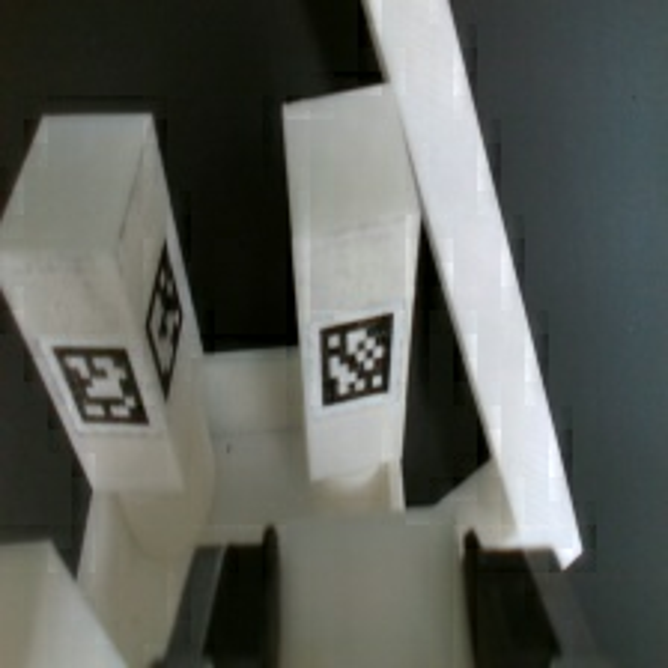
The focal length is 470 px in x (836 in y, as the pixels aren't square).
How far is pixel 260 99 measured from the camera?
0.546 feet

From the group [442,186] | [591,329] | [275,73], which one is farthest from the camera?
[591,329]

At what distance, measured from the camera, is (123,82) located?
0.541 ft

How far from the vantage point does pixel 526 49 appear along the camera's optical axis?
0.17 metres

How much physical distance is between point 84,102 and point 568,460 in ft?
0.67

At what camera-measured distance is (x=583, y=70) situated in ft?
0.55

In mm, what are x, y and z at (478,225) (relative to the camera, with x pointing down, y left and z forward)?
(-18, -43, 145)

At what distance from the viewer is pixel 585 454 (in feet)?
0.66

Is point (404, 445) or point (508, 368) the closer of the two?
point (508, 368)

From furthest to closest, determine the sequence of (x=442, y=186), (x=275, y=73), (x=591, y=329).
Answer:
(x=591, y=329) > (x=275, y=73) > (x=442, y=186)

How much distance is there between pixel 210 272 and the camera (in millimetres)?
178

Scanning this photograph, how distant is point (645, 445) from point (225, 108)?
18.9cm

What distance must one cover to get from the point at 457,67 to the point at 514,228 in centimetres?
5.9

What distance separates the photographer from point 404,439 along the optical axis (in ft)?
0.65

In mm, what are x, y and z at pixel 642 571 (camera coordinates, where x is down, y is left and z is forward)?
(63, -139, 216)

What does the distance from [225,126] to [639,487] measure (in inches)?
7.61

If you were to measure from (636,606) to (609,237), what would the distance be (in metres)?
0.11

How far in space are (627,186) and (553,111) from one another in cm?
3.5

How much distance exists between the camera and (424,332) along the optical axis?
18.7 centimetres

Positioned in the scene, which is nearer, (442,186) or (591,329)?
(442,186)

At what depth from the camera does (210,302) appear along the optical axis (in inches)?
7.12

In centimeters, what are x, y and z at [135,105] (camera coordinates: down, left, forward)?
(-4.4, 7.1, 16.6)

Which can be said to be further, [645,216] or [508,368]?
[645,216]
